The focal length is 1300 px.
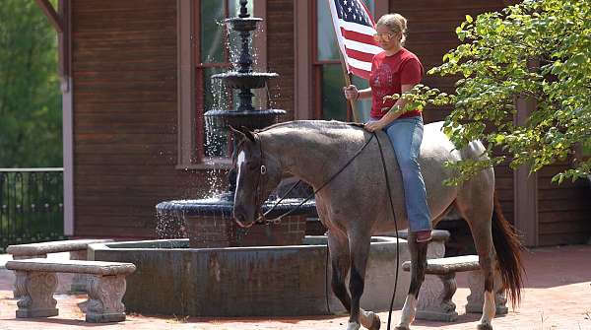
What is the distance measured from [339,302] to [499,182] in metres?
6.56

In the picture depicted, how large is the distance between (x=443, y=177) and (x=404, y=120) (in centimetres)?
60

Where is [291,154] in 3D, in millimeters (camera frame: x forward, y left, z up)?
(9008, 31, 75)

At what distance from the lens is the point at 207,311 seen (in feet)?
36.8

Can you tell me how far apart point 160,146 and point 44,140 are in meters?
25.0

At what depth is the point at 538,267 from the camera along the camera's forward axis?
608 inches

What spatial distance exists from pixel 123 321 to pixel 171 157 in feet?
27.4

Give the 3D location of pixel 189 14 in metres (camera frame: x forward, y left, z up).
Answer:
(19.05, 1.55, 2.21)

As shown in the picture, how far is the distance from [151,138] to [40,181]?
486 centimetres

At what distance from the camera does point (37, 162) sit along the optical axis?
142 feet

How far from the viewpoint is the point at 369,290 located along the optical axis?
1159 centimetres

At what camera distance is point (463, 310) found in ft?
38.5

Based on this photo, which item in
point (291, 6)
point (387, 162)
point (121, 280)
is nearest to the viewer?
point (387, 162)

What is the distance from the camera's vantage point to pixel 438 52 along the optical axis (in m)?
17.4

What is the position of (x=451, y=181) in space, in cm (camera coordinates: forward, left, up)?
(829, -100, -11)

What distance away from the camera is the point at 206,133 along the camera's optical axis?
1897 centimetres

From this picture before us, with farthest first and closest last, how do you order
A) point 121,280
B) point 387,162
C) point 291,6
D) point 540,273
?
point 291,6
point 540,273
point 121,280
point 387,162

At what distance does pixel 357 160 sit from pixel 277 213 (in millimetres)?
2373

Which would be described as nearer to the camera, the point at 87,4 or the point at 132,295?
the point at 132,295

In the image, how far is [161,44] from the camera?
19.4 m

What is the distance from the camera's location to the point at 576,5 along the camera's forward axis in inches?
286

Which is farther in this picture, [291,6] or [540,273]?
[291,6]
